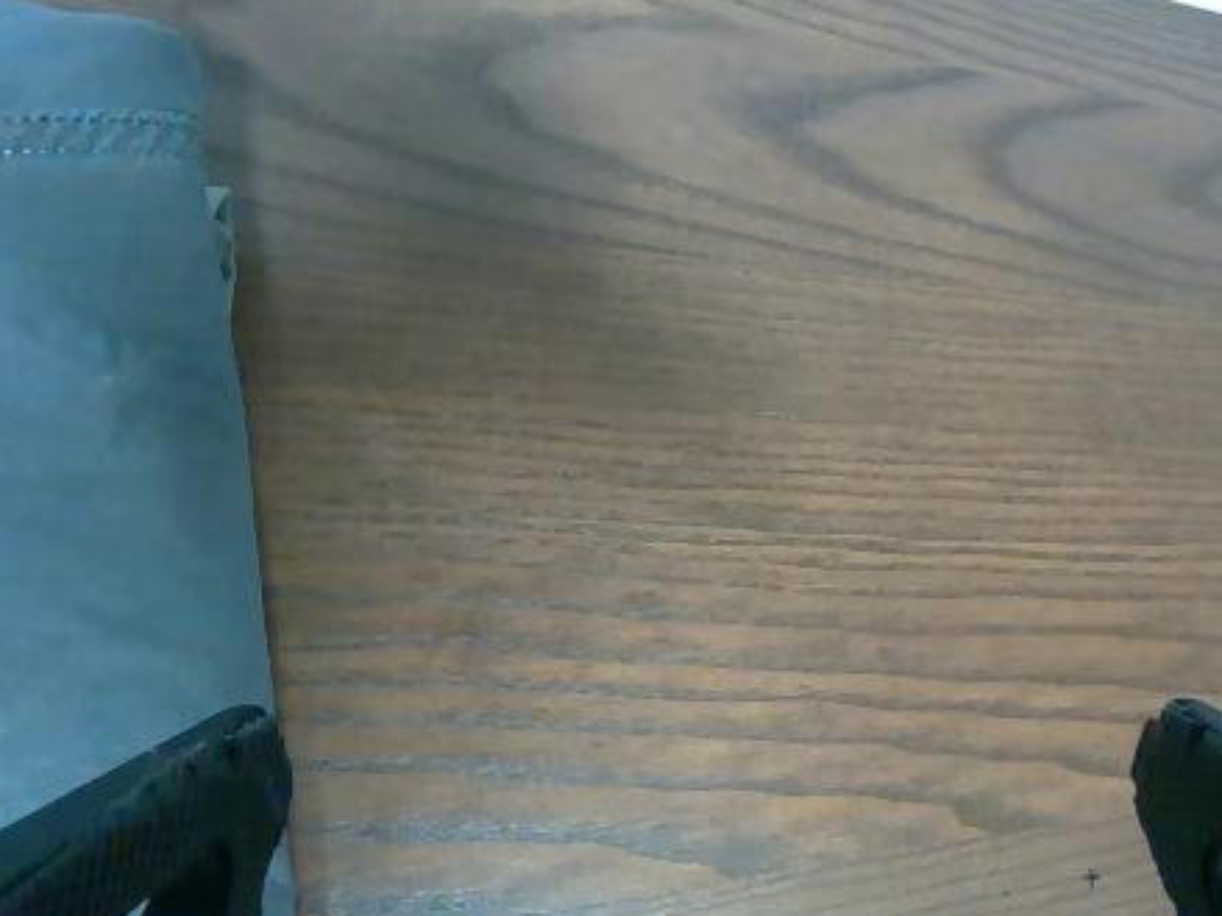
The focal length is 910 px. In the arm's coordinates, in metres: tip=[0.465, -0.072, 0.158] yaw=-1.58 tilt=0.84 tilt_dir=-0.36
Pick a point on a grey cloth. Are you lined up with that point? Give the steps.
Grey cloth: at (45, 616)
Spot straight below the gripper: (492, 739)
Offset right in the image ≈ -0.100 m
Offset up in the image ≈ 0.024 m
Image right, in the arm's axes = (cos(yaw), sin(yaw)) = (cos(-1.58), sin(-1.58)) = (-0.009, -1.000)
Image up, in the arm's axes = (-sin(yaw), cos(yaw)) = (1.000, -0.009)
Move = offset right * image right + offset up * image up = -0.100 * (-0.009, -1.000) + 0.024 * (1.000, -0.009) = (0.025, 0.100) m
New position = tip + move = (0.465, -0.072) + (0.025, 0.100) = (0.490, 0.028) m
Length of the move = sqrt(0.025^2 + 0.100^2) = 0.103 m
Lined up (within 0.02 m)? 0.103 >= 0.02, so no
